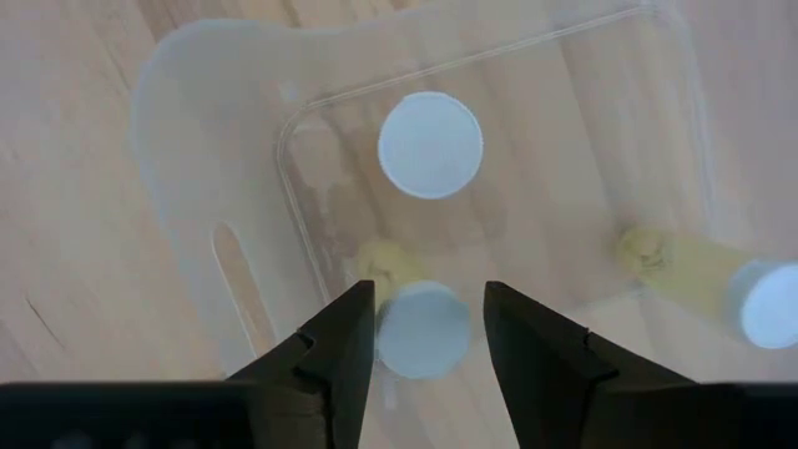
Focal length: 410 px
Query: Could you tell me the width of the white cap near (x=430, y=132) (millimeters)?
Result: Something like 26mm.
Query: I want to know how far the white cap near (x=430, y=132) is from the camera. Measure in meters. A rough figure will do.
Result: I'd say 0.10m.
